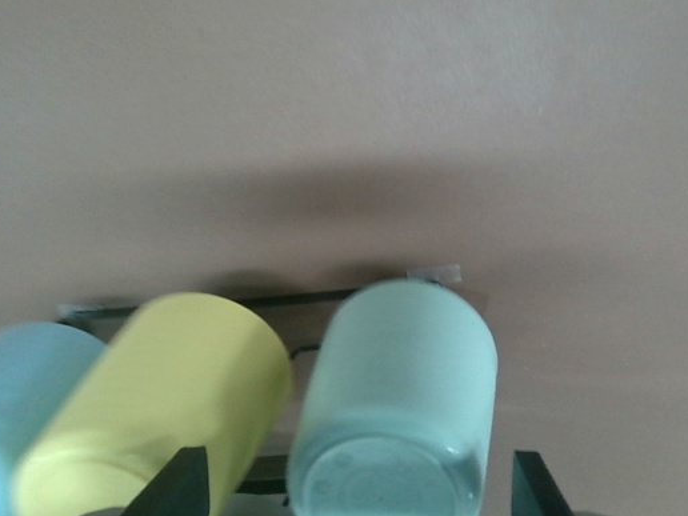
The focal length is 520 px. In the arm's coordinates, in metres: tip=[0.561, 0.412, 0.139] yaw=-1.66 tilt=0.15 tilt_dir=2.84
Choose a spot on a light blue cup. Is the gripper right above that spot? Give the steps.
Light blue cup: at (388, 459)
Going straight down, the gripper lands at: (365, 461)
Gap right in the image ≈ 0.008 m
Gap up in the image ≈ 0.013 m
Image right, in the arm's axes = (cos(yaw), sin(yaw)) = (cos(-1.66), sin(-1.66)) = (-0.089, -0.996)
Image up, in the arm's axes = (-sin(yaw), cos(yaw)) = (0.996, -0.089)
Move = gap right * image right + gap up * image up = 0.008 * (-0.089, -0.996) + 0.013 * (0.996, -0.089) = (0.012, -0.009) m
Goal = tip + move = (0.561, 0.412) + (0.012, -0.009) = (0.573, 0.403) m
Distance to move = sqrt(0.012^2 + (-0.009)^2) = 0.015 m
Lined up (within 0.02 m)? 0.015 < 0.02, so yes
